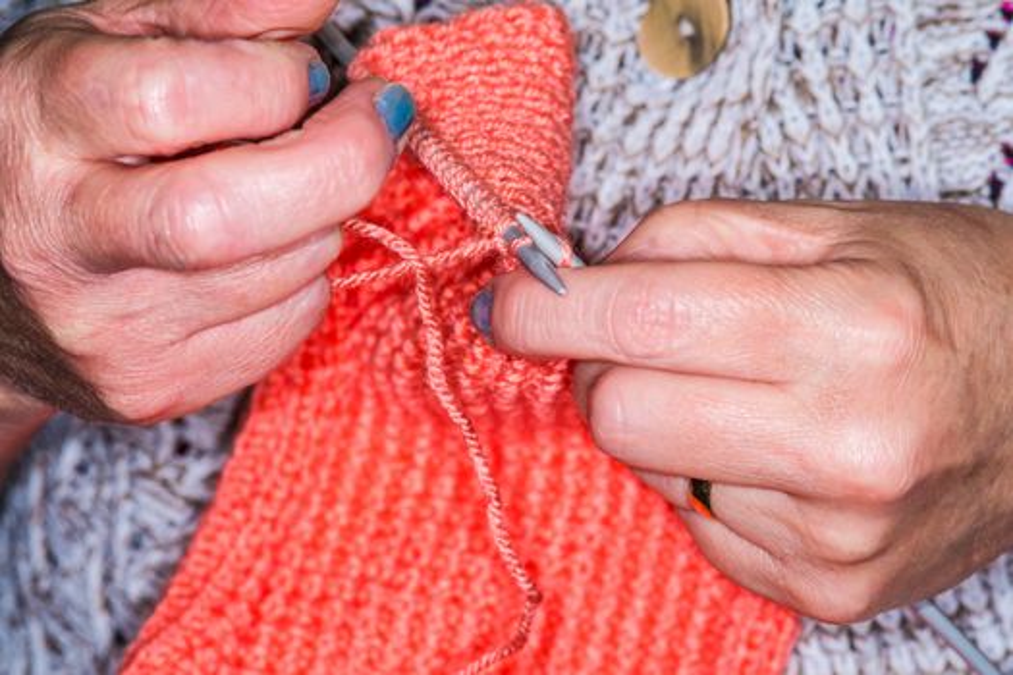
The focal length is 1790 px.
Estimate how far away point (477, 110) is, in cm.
28.6
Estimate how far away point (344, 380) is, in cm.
30.1
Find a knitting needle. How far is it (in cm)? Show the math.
Position in the image: (527, 224)
Endpoints: (323, 27), (564, 294)
Apparent span = √((564 - 323)² + (294 - 27)²) = 360 px
Actual span ≈ 5.2 cm
Distance from the camera = focal length × actual span / apparent span = 1790 × 5.2 / 360 = 25.9 cm
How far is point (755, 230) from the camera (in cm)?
26.4
